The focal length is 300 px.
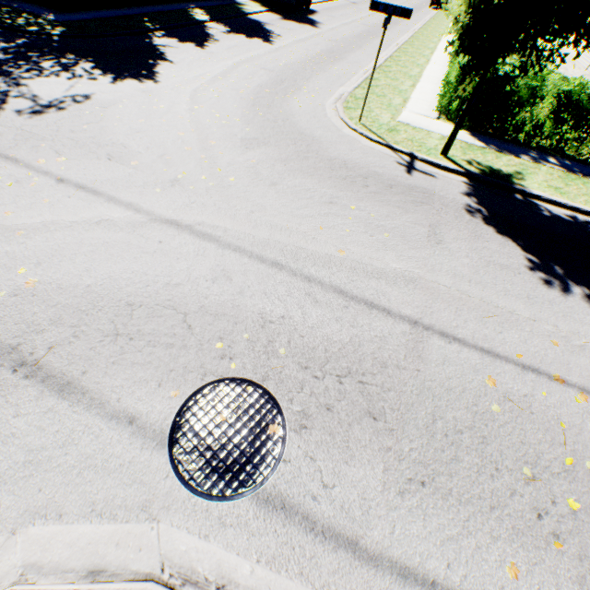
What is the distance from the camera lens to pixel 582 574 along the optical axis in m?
2.61

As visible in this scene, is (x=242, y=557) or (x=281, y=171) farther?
(x=281, y=171)

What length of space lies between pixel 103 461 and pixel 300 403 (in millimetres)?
1906

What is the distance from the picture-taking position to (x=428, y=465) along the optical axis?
119 inches

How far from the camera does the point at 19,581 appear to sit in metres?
2.14

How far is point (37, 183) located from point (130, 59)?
7508 millimetres

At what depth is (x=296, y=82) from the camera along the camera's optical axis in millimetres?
10555

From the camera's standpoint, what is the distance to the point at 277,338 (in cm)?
373

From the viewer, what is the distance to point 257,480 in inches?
108

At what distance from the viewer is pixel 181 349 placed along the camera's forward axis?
345cm

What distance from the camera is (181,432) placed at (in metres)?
2.90

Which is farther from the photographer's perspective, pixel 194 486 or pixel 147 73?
pixel 147 73

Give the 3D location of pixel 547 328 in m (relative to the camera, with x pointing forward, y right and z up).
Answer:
(4.47, 3.82, -0.51)

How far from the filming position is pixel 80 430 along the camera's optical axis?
2799 mm

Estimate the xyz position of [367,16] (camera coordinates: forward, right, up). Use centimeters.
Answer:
(2430, 596, 2297)

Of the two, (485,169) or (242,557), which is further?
(485,169)

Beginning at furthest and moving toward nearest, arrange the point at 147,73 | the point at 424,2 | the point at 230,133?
the point at 424,2
the point at 147,73
the point at 230,133

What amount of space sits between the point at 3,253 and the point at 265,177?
438 cm

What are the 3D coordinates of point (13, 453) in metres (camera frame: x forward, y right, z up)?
(2.62, -2.50, -1.40)

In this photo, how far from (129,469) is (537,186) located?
998 cm

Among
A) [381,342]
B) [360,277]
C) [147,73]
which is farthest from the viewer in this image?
[147,73]

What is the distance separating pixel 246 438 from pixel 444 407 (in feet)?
7.54

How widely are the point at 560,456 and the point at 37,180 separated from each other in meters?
8.47
